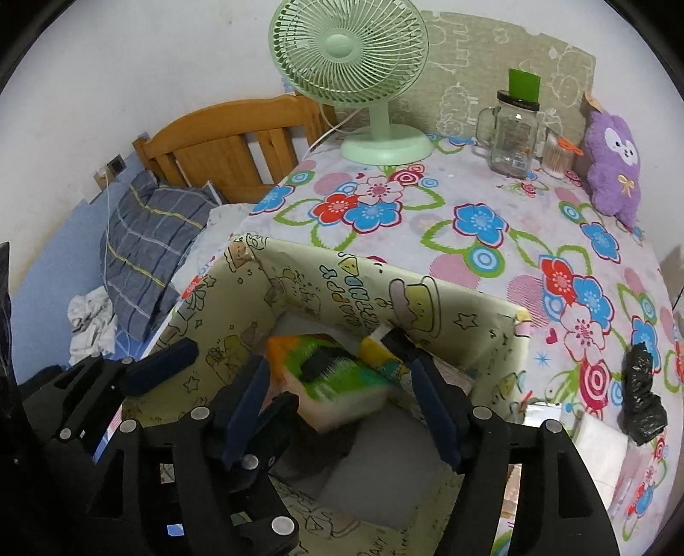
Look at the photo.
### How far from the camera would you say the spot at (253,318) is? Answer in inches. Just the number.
7.9

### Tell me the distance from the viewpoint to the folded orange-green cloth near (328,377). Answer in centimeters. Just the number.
14.4

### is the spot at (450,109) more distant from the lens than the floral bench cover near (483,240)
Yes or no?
yes

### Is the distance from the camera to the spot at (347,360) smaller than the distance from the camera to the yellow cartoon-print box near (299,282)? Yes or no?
yes

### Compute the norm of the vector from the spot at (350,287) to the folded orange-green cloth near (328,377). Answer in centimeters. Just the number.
5.4

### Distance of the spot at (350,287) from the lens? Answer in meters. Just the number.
0.158

